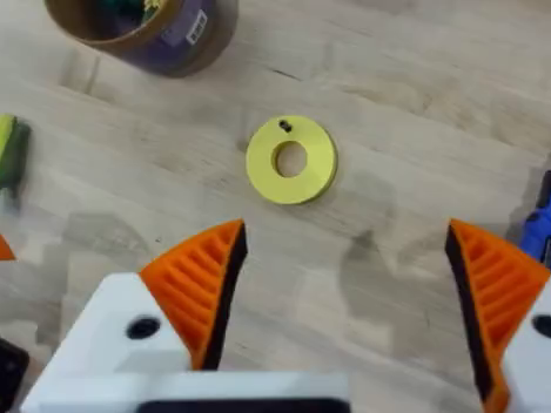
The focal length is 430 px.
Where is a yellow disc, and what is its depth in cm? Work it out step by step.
Pixel: (296, 189)
Endpoints: (247, 160), (336, 160)
Apparent size = 336 - 247 = 89 px
Physical size ~ 9.0 cm
Depth = focal length * physical size / apparent size = 430 * 9.0 / 89 = 43.5 cm
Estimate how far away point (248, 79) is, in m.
0.454
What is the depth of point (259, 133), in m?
0.431
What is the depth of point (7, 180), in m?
0.477
